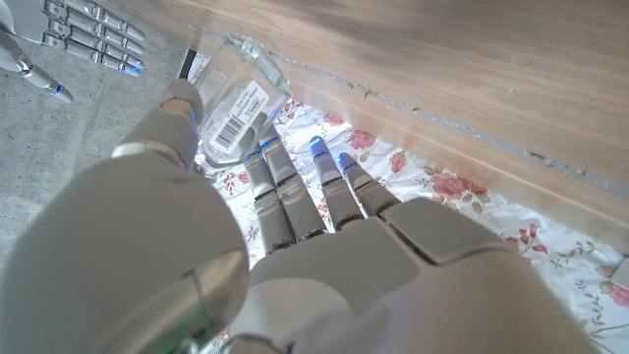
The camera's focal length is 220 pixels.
Determine whether the surface at <533, 35> or the surface at <442, 168> is closer to the camera.
A: the surface at <442, 168>
B: the surface at <533, 35>
B: the surface at <533, 35>
Which is nearer in depth, the surface at <468, 186> or the surface at <492, 129>?
A: the surface at <492, 129>
B: the surface at <468, 186>
A: the surface at <492, 129>
Say the depth of the surface at <231, 29>.
A: 55 cm
B: 32 cm
C: 95 cm
B: 32 cm
The surface at <390, 185> or the surface at <465, 97>: which one is nearer the camera?
A: the surface at <465, 97>
B: the surface at <390, 185>
A: the surface at <465, 97>
what's the real distance the surface at <390, 185> to the surface at <533, 35>
A: 40 cm
B: 26 cm
A: 40 cm
Report the point-to-point distance between the surface at <442, 168> and the surface at <465, 97>.
A: 21 cm
B: 32 cm
B: 32 cm
